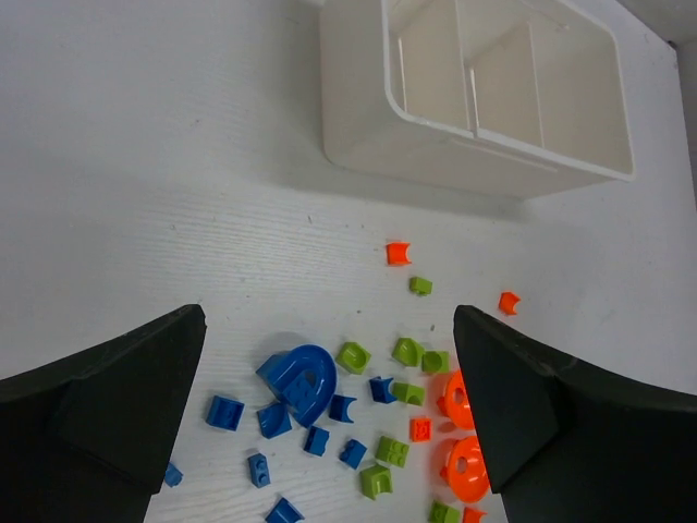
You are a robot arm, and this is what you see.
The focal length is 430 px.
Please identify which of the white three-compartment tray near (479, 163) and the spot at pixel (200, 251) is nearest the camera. the spot at pixel (200, 251)
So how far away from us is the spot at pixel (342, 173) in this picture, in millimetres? ~313 millimetres
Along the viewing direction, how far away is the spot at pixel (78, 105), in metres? ~0.227 metres
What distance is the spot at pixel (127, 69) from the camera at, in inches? ~9.6 inches
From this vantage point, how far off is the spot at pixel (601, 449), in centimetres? ~6.5 centimetres
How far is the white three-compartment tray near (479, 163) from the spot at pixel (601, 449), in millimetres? ~262 millimetres
